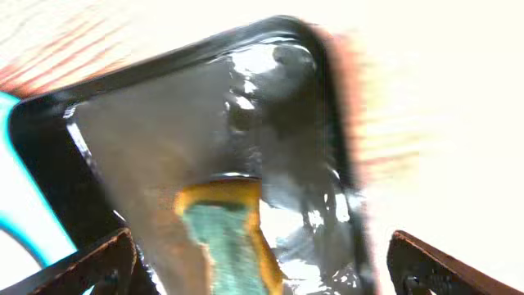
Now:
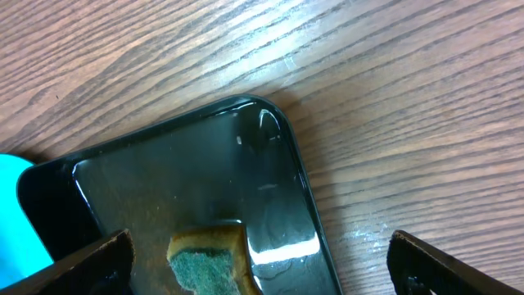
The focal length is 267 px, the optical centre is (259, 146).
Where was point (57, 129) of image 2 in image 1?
[49, 65]
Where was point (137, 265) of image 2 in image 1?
[141, 220]
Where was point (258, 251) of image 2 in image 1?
[273, 207]
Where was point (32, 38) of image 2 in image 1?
out of view
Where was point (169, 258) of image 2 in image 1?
[182, 211]
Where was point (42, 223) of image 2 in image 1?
[37, 169]
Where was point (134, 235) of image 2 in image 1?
[139, 188]
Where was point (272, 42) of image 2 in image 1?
out of view
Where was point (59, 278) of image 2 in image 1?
on the gripper
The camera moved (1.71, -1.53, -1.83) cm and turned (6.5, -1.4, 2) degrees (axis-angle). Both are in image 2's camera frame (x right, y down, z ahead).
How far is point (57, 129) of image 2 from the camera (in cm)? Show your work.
Match in image 1: (49, 65)
Lens distortion: small
Corrected for the turn = (49, 65) rotated by (-6.5, 1.4, -2) degrees = (62, 105)
Disparity in y = 105 - 129 = -24 px
Pixels from centre = 105 - 146 = -41 px
Depth = (focal length × move down - pixels from centre × move ahead) / disparity = (267 × (-1.53) - (-41) × (-1.83)) / (-24) = (-408.51 - 75.03) / (-24) = -483.54 / (-24) = 20.1 cm
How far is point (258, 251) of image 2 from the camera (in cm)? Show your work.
Match in image 1: (273, 207)
Lens distortion: small
Corrected for the turn = (273, 207) rotated by (-6.5, 1.4, -2) degrees = (283, 239)
Disparity in x = 283 - 258 = 25 px
Pixels from centre = 283 - 259 = 24 px
Depth = (focal length × move right - pixels from centre × move ahead) / disparity = (267 × 1.71 - 24 × (-1.83)) / 25 = (456.57 - (-43.92)) / 25 = 500.49 / 25 = 20.0 cm
